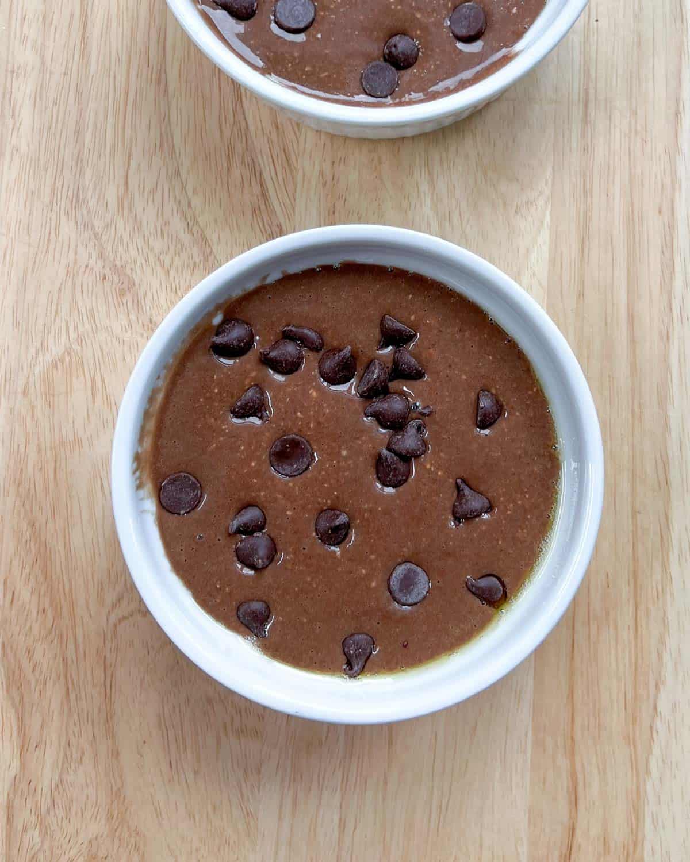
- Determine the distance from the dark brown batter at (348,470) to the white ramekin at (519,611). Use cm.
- 4.8 centimetres
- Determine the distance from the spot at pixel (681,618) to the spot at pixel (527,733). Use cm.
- 4.4 centimetres
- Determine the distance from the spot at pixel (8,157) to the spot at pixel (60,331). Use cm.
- 4.1 centimetres
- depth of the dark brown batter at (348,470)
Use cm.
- 25.6 centimetres
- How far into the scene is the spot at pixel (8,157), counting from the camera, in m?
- 0.275 metres
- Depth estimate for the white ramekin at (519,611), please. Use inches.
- 10.2 inches
